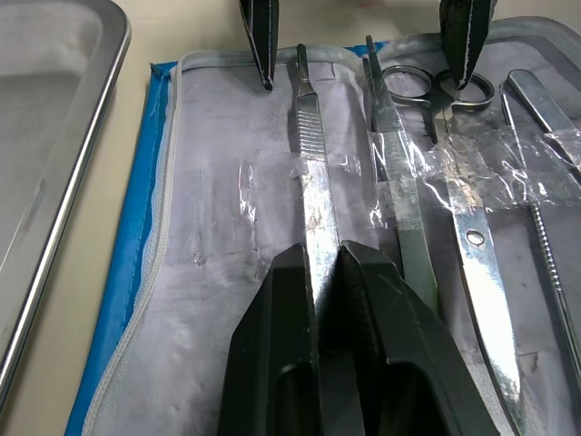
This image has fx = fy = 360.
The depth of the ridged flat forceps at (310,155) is 0.125 m.
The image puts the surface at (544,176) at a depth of 0.114 m.
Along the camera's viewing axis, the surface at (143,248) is 0.113 m out.
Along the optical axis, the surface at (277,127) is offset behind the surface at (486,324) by 0.052 m.
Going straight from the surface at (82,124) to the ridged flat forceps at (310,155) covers 0.076 m.
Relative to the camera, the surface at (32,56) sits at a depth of 0.178 m.
